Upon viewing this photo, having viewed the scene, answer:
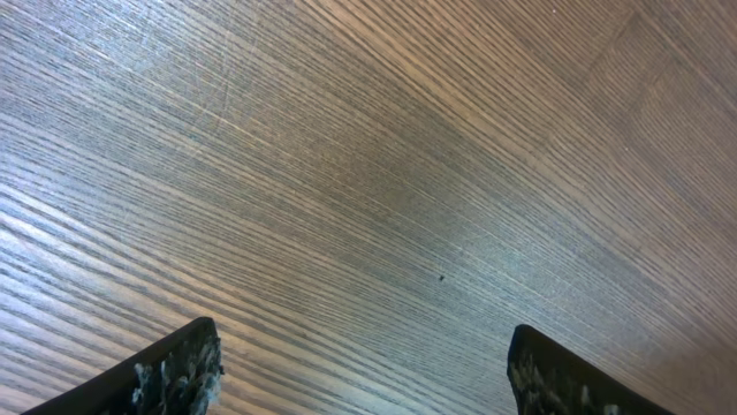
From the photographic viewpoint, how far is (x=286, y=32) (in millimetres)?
150

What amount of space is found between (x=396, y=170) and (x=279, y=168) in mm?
54

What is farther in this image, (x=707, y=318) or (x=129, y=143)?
(x=707, y=318)

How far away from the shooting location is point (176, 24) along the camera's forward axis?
0.461ft

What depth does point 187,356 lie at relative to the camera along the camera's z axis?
7.9 centimetres

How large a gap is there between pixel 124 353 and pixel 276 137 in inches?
4.68

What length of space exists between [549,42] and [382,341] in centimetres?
17.2

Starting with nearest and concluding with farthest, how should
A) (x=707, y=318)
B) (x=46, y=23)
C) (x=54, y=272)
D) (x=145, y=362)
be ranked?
(x=145, y=362) → (x=46, y=23) → (x=54, y=272) → (x=707, y=318)

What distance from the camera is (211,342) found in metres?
0.091

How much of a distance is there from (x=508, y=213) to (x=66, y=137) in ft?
0.656

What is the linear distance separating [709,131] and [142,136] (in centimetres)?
30.1

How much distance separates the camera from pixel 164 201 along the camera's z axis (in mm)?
155

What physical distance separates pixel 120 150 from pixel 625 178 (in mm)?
254

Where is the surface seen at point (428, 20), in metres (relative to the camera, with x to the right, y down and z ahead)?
(0.026, -0.083, 0.163)

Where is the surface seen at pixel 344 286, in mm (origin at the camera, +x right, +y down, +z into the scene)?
(-12, 38, 185)

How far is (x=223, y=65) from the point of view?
14.8cm

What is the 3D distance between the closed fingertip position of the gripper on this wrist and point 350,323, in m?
0.099

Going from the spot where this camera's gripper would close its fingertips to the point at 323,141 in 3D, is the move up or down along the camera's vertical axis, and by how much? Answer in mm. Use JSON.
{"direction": "up", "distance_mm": 63}

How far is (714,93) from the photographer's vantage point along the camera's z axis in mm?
213

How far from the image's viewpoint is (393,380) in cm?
20.7

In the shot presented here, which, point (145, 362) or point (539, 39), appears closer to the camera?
point (145, 362)

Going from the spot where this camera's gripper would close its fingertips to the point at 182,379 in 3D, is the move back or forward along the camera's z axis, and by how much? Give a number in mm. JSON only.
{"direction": "back", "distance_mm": 18}

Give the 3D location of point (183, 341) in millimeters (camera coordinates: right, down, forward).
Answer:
(-39, 28, 78)

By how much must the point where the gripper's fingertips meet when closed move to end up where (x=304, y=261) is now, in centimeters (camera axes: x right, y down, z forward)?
(-3.0, -0.9, 8.1)

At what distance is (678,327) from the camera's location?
0.842ft

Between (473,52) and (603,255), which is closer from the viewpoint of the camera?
(473,52)

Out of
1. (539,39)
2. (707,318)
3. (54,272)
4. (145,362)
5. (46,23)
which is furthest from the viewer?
(707,318)
